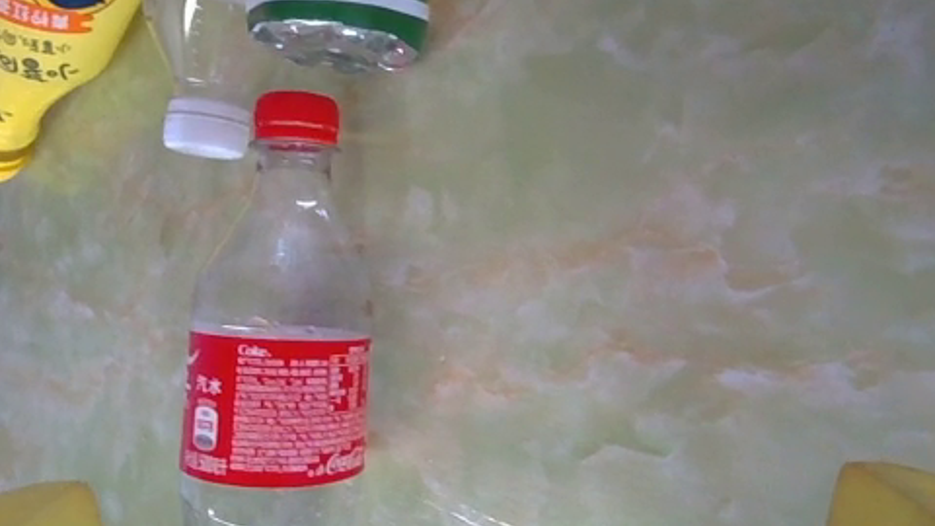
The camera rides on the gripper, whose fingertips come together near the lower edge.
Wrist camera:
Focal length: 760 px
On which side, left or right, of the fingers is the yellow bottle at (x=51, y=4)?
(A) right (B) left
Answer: B
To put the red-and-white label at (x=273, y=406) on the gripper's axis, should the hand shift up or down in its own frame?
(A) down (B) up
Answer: A
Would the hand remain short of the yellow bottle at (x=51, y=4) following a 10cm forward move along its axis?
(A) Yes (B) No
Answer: A
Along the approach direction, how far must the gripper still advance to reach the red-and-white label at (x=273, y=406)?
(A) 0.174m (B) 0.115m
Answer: B
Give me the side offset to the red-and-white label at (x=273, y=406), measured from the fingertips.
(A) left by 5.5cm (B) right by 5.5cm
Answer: A
